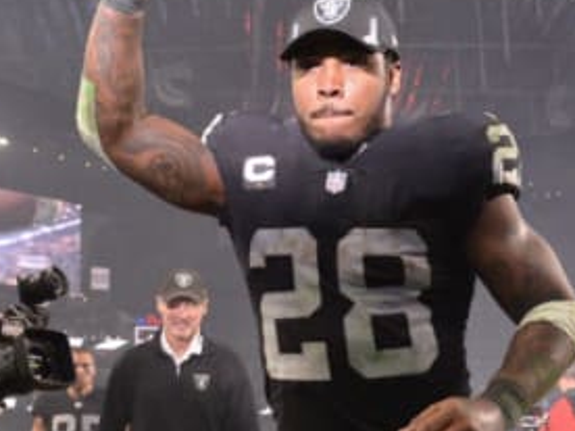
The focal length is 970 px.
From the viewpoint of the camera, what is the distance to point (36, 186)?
31159 mm

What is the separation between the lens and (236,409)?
5848mm

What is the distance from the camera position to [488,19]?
80.2 feet

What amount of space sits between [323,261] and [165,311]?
3.74 m

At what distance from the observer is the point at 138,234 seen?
33.0 meters

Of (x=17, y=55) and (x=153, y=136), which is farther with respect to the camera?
(x=17, y=55)

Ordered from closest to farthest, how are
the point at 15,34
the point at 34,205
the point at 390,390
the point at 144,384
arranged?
1. the point at 390,390
2. the point at 144,384
3. the point at 15,34
4. the point at 34,205

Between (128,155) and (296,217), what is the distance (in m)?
0.45

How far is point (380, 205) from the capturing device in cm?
237

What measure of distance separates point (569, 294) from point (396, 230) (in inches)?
18.1

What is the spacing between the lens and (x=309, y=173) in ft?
7.96

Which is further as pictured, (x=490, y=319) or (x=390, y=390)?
(x=490, y=319)

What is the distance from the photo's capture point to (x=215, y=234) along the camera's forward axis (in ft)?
106

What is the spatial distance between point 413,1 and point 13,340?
21.6m

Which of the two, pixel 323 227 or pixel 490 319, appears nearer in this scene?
pixel 323 227

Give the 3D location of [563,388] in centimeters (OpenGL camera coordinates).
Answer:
(235, -147, -823)

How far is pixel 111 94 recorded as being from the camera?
2449mm

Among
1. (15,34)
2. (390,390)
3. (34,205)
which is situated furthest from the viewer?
(34,205)

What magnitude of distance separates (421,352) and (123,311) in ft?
103

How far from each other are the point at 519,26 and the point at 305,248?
77.4 feet

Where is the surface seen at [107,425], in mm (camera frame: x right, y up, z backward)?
(-1103, -1289, -5890)

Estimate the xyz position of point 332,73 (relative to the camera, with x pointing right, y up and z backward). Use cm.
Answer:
(12, 36, -252)

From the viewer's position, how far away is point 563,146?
30.5m
